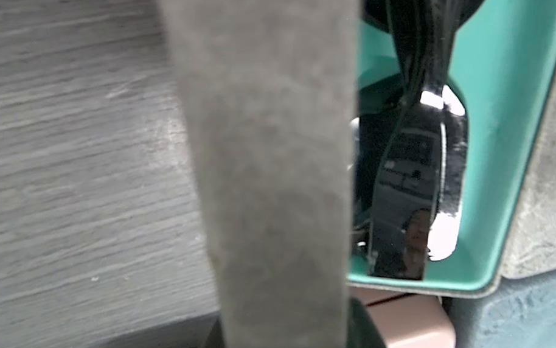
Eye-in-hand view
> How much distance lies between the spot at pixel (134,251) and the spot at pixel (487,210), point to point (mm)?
117
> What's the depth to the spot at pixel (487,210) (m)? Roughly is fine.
0.13
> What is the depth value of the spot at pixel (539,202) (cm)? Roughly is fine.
13
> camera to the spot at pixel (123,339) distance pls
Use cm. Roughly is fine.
18
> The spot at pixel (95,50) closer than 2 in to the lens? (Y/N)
N
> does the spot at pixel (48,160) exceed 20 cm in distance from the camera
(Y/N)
N
